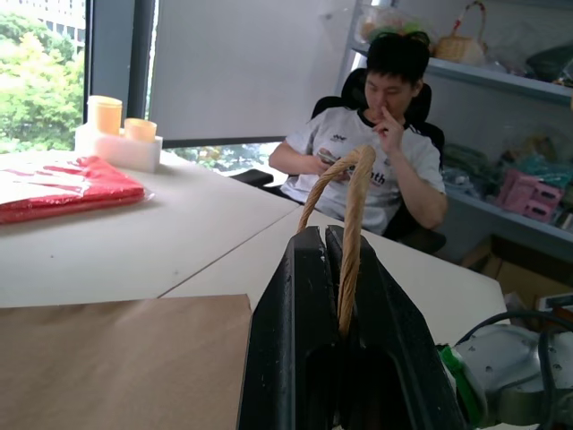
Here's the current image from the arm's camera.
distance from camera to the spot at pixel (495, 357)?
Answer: Estimated at 0.268 m.
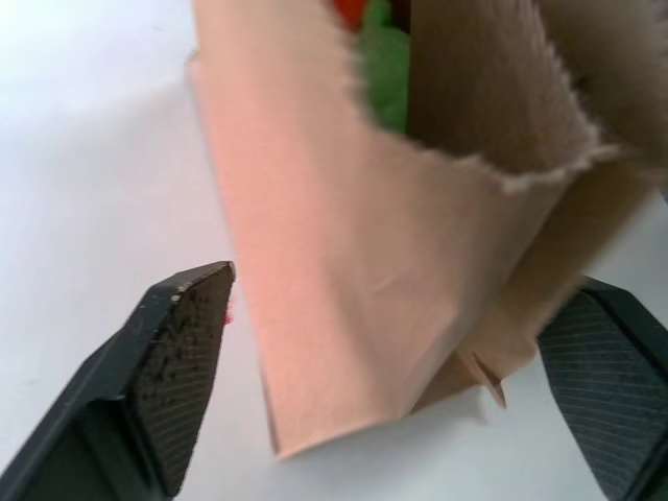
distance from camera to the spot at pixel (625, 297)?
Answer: Estimated at 0.073 m.
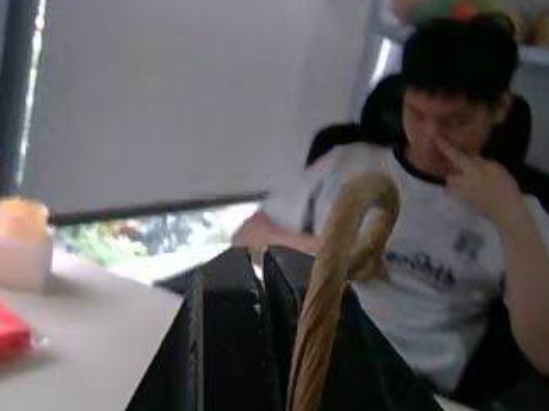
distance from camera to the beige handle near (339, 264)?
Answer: Estimated at 0.069 m.
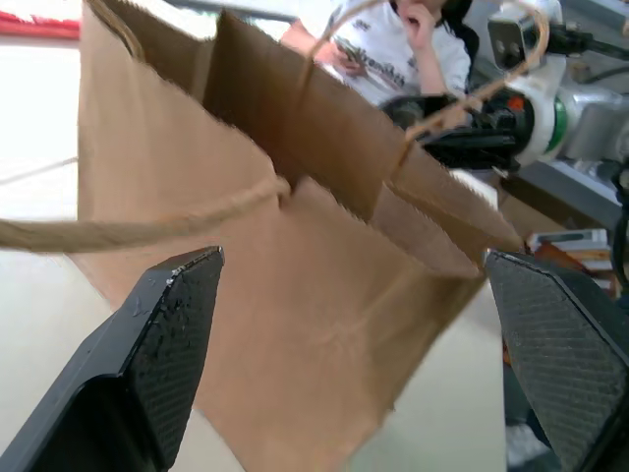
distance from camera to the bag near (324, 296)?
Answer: Estimated at 0.139 m.
